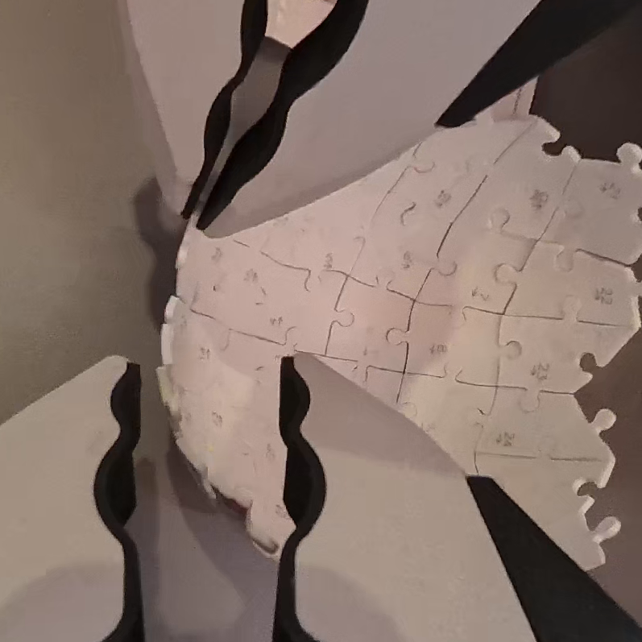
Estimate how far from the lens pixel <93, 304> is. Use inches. 8.0 inches
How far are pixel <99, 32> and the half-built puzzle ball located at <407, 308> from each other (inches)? 5.4 inches
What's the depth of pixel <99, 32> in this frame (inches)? 8.8 inches
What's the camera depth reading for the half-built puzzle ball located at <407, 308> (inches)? 8.4 inches
